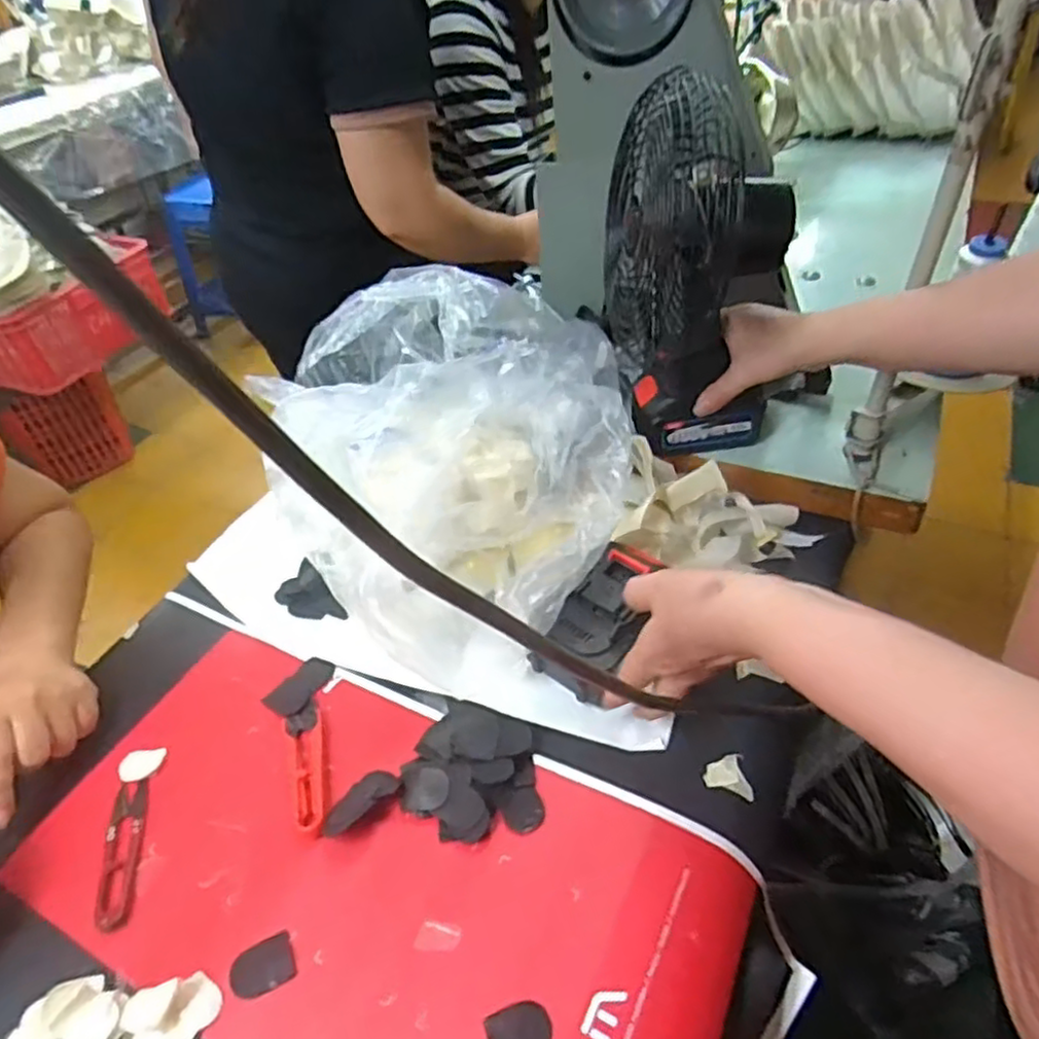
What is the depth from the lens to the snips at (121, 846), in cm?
48.5
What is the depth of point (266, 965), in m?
0.424
